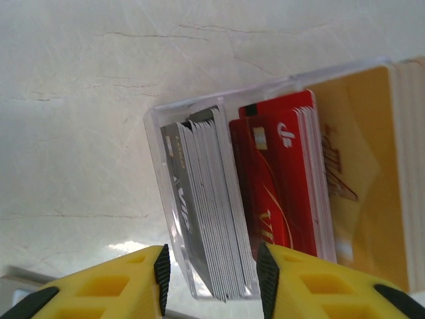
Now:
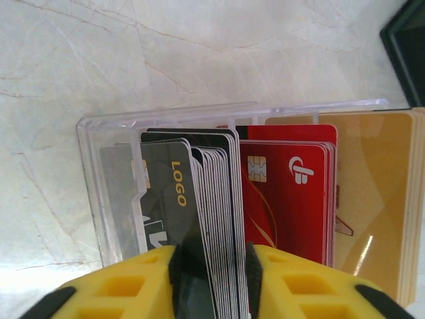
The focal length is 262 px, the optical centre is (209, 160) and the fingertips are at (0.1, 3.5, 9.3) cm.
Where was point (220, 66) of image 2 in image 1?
[299, 46]
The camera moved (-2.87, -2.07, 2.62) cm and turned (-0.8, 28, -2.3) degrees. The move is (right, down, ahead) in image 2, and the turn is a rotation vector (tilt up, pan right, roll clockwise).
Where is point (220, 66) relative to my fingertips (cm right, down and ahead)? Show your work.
Match in image 1: (299, 46)
Lens distortion: small
With the camera's turn undone = (299, 46) rotated by (0.8, -28, 2.3) degrees = (172, 48)
Disparity in x = 172 − 220 = -48 px
Pixels from centre = 172 − 209 = -37 px
Depth = (focal length × move right − pixels from centre × move ahead) / disparity = (262 × (-2.87) − (-37) × 2.62) / (-48) = (-751.94 − (-96.94)) / (-48) = -655 / (-48) = 13.6 cm
Right of the camera = (x − centre x) × depth / focal length = (220 − 209) × 13.6 / 262 = 0.6 cm
Down from the camera = (y − centre y) × depth / focal length = (66 − 160) × 13.6 / 262 = -4.9 cm
Offset = (right, down, depth) − fingertips = (0.6, -4.9, 13.6) − (0.1, 3.5, 9.3) = (0.5, -8.4, 4.3) cm
Would closing now pinch that exact spot? no
